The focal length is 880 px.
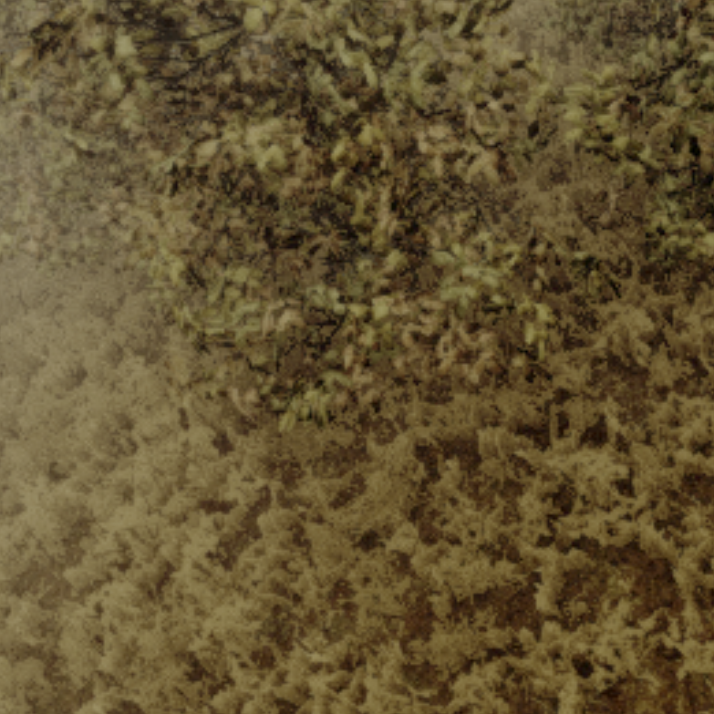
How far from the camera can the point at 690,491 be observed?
7001 mm

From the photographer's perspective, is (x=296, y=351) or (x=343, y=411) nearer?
(x=343, y=411)

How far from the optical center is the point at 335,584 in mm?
7651

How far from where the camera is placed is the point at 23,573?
894 centimetres

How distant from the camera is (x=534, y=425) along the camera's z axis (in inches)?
302

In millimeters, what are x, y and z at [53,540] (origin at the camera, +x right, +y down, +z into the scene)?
(-3067, 1758, 8829)

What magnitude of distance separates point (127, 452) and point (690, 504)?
17.6 ft

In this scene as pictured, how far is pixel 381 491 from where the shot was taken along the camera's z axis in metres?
7.29

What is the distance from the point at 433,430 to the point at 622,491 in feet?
5.05

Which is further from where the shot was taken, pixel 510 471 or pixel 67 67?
pixel 510 471

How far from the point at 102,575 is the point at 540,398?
14.4 ft

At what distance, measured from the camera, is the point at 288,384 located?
7.48 m

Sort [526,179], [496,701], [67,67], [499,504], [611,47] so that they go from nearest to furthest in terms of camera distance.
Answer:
[67,67] → [496,701] → [499,504] → [611,47] → [526,179]

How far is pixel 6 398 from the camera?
10.0m

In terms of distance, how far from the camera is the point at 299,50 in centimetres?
555

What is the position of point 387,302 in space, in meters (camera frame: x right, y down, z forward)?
(0.18, -0.43, 6.26)

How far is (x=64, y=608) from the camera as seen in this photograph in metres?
8.38

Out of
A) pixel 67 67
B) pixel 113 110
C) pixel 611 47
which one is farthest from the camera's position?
pixel 611 47

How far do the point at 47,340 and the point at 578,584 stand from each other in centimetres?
680

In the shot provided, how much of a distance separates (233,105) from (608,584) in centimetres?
436

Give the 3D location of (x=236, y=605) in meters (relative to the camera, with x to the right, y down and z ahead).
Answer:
(-0.99, 1.88, 7.19)

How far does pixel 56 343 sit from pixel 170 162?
18.8 ft
